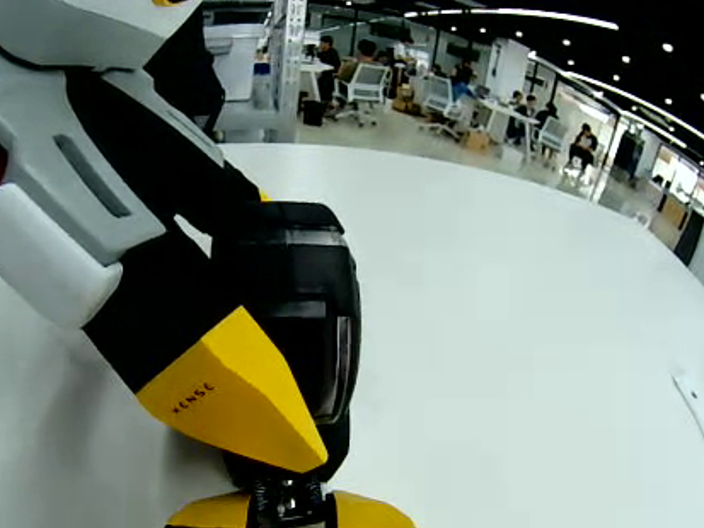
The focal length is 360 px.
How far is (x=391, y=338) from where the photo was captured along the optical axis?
0.205 metres

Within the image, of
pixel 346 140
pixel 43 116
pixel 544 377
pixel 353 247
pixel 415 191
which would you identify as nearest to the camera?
pixel 43 116

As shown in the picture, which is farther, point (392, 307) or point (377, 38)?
point (377, 38)

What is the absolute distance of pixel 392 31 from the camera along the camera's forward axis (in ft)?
16.366

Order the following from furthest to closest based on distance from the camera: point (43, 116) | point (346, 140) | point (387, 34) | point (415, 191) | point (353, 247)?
1. point (387, 34)
2. point (346, 140)
3. point (415, 191)
4. point (353, 247)
5. point (43, 116)

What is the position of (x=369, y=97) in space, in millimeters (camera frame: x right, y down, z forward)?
(270, -2047, 4120)

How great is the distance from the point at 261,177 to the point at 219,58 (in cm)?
83.0

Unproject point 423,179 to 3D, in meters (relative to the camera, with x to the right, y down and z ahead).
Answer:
(0.097, -0.113, 0.466)

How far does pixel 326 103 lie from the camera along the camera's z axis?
13.556 ft

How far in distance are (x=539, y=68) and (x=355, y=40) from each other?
9.792 ft

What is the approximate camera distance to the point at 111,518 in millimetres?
89

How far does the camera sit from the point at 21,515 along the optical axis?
0.071 m

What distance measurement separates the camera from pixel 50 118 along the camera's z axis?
59 millimetres

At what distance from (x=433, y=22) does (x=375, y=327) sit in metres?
6.397

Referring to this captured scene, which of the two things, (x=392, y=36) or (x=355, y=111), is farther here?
(x=392, y=36)

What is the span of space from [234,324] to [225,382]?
0.013 m

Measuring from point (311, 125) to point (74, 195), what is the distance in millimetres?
4168

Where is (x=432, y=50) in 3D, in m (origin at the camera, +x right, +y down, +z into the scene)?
(1.443, -3.560, 5.153)

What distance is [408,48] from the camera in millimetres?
5023

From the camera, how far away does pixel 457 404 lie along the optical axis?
17.0cm

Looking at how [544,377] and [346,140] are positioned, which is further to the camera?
[346,140]

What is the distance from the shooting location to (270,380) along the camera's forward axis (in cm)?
8.0

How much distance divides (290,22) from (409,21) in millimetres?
5407
